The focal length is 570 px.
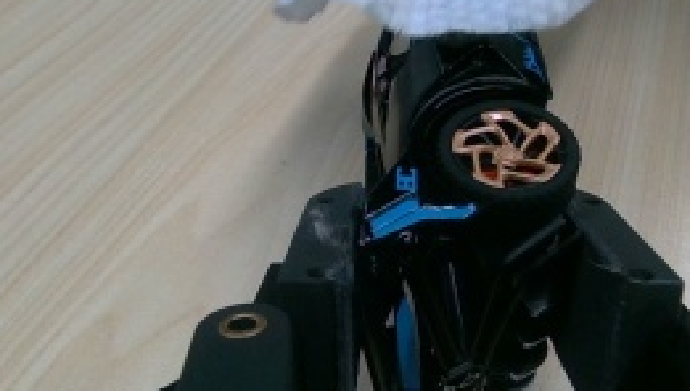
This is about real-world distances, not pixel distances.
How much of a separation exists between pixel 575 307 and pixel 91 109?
18.6cm

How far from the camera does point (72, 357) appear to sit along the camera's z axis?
14.6cm

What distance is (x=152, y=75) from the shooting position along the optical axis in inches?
8.66

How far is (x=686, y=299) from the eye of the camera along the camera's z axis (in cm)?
13.3

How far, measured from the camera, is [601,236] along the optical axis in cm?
7.5

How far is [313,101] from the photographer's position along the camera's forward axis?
199 mm

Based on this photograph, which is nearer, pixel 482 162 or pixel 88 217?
pixel 482 162

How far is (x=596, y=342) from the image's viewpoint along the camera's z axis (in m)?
0.072

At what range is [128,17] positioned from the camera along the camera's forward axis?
0.251m

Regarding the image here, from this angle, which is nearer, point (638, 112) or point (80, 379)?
point (80, 379)

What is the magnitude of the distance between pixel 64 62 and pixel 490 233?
0.211 m

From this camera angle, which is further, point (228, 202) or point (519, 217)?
point (228, 202)

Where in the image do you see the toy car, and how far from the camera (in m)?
(463,260), 0.078 m

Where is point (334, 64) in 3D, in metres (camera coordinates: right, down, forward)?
(-0.003, -0.048, 0.211)

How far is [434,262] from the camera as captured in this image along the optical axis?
0.259 ft

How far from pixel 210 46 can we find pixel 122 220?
0.087 m

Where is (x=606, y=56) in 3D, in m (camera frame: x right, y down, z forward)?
(0.094, -0.050, 0.197)

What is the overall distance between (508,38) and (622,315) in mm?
49
